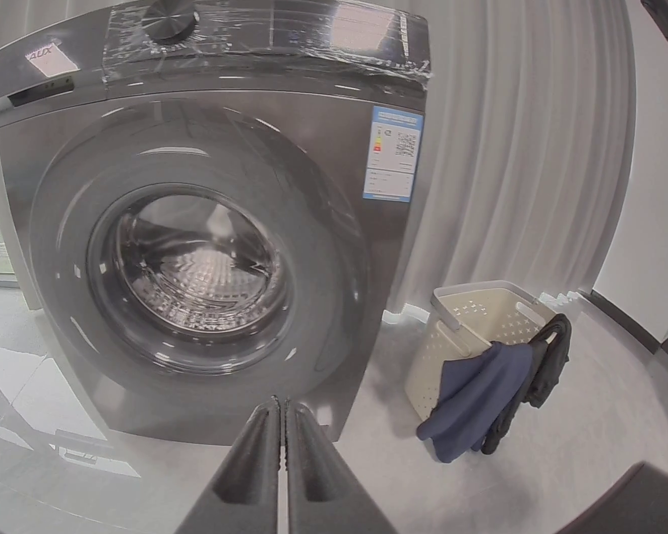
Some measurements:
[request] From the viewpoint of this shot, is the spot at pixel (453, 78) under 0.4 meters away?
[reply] nope
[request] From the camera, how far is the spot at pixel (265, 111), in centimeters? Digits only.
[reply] 24.9
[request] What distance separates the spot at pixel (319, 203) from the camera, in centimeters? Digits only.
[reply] 31.1
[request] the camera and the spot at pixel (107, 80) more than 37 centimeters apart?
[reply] nope
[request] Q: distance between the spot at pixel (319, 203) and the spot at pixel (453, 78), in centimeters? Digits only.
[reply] 86.7
